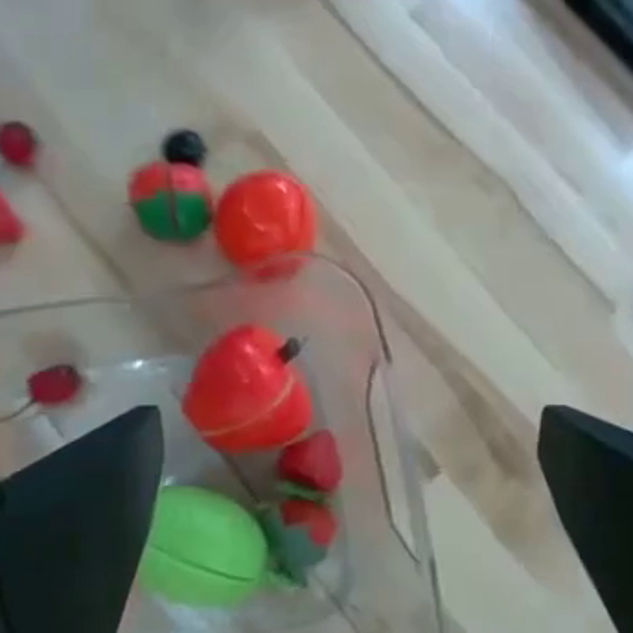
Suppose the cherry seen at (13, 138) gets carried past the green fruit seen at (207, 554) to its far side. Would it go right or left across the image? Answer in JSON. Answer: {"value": "right"}
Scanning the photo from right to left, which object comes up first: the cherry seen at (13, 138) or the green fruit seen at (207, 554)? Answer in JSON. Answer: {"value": "the green fruit"}
